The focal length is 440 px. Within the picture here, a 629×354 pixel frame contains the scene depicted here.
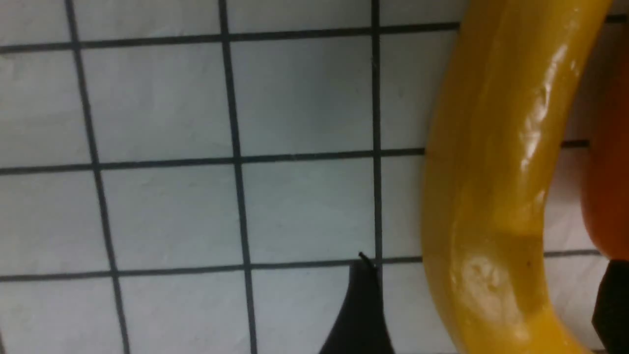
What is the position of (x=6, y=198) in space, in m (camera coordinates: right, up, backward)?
(-0.111, -0.006, -0.158)

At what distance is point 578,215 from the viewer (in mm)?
159

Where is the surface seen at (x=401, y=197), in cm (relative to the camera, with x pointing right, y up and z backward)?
(3.0, -0.5, -15.8)

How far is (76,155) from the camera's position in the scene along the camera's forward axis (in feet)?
0.507

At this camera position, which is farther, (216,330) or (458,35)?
(216,330)

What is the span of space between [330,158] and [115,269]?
0.294 ft

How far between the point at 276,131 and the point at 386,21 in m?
0.051

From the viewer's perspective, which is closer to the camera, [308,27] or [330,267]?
[308,27]

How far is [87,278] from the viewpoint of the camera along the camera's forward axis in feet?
0.546

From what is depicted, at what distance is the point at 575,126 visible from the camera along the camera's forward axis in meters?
0.151

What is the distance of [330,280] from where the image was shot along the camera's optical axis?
16.6 cm

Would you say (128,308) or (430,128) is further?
(128,308)

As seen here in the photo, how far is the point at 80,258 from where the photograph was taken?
164 mm

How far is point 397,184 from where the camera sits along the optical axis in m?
0.157

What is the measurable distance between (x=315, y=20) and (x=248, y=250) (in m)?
0.084

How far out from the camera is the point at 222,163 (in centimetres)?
15.5

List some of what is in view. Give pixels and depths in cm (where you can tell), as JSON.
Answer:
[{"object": "mango", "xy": [606, 148], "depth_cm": 12.9}, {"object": "yellow banana", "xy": [496, 172]}]

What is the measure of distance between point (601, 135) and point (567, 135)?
20 millimetres
